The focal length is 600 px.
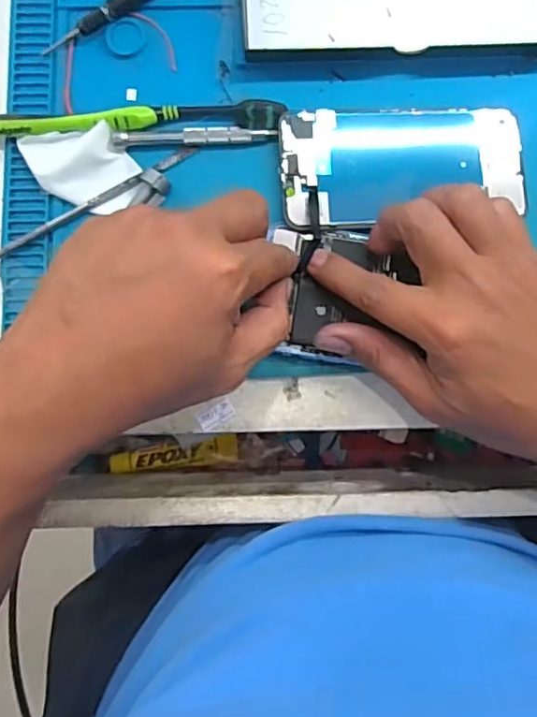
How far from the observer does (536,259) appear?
28.7cm

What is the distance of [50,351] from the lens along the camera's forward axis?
9.72 inches

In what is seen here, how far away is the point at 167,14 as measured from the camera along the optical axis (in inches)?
13.52

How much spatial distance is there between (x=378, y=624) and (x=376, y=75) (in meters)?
0.30

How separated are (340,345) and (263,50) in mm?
183

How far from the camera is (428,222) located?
0.898 ft

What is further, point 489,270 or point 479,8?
point 479,8

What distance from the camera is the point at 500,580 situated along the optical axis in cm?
32.7

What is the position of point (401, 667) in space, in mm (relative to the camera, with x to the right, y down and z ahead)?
(57, 128, 270)

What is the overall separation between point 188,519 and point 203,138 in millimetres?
223

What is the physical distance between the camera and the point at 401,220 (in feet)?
0.92

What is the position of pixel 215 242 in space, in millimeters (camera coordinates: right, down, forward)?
(-22, -49, 246)

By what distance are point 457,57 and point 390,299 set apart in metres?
0.17

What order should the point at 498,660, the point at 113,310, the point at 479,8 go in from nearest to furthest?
the point at 113,310 → the point at 498,660 → the point at 479,8

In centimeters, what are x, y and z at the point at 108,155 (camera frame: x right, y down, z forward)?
(-9.4, -11.9, 34.3)

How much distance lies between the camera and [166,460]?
443 mm

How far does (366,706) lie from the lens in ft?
0.83

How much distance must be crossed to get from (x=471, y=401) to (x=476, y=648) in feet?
0.35

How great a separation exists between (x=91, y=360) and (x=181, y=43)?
21.7 centimetres

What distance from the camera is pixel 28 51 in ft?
1.15

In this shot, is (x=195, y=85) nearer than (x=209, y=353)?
No

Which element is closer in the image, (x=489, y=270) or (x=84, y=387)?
(x=84, y=387)

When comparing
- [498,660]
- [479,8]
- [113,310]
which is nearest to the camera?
[113,310]
